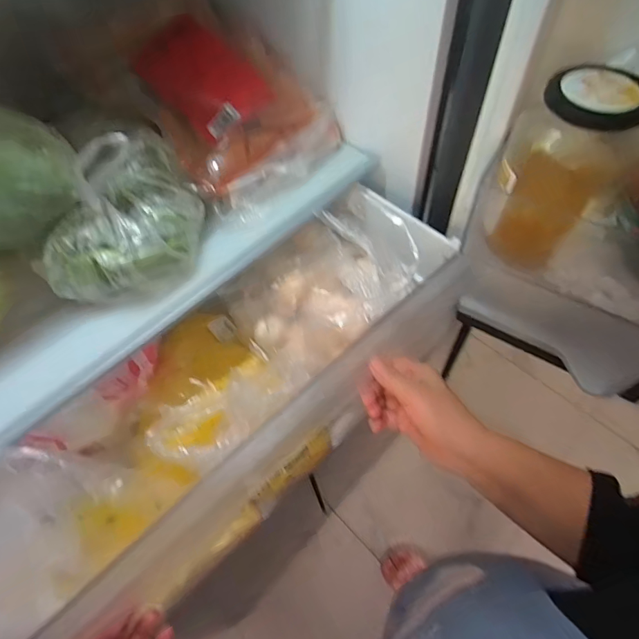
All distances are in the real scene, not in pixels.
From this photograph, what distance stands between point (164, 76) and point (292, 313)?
1.048 ft

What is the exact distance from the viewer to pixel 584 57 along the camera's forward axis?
328mm

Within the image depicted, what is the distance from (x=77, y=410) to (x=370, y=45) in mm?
553

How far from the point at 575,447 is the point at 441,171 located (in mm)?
1329

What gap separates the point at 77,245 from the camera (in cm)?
37.5

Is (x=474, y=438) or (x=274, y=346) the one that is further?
(x=274, y=346)

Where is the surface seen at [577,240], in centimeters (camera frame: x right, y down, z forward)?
(21.3, -6.7, 34.0)

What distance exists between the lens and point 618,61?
12.42 inches

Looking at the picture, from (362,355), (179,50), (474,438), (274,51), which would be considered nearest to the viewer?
(474,438)

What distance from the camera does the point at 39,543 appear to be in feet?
1.241

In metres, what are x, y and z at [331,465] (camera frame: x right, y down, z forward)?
(0.045, 0.544, 1.628)

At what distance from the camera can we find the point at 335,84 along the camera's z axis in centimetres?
49.5

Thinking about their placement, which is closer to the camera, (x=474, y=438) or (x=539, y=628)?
(x=539, y=628)

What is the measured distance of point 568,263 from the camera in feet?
1.189

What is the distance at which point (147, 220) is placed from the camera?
0.410m

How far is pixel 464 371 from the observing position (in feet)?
5.340

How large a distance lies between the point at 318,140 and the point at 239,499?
1.356 ft

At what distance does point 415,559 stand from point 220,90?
128.7cm

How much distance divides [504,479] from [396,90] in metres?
0.408

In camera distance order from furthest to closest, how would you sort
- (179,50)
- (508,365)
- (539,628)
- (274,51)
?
1. (508,365)
2. (274,51)
3. (179,50)
4. (539,628)

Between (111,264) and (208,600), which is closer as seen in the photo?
(111,264)

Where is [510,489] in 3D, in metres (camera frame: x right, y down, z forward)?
(0.160, 0.141, 0.363)

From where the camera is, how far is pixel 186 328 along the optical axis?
59.6cm
